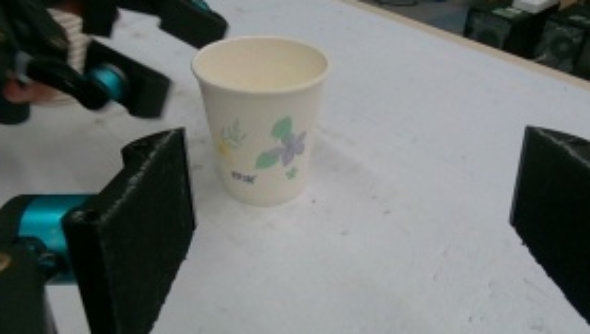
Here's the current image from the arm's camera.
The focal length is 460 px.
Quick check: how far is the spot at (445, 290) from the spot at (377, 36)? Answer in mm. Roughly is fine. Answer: 350 millimetres.
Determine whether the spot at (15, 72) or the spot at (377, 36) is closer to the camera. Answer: The spot at (15, 72).
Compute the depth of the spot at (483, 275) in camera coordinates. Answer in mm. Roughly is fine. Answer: 235 millimetres.
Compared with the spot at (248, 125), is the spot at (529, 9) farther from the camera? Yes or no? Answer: Yes.
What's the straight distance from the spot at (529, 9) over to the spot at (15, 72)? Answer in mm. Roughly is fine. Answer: 1689 millimetres.
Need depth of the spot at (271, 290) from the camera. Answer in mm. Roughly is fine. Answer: 226 millimetres.
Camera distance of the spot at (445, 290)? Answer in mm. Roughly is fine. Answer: 227 millimetres.
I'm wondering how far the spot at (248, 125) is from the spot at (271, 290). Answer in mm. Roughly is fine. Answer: 84 millimetres.
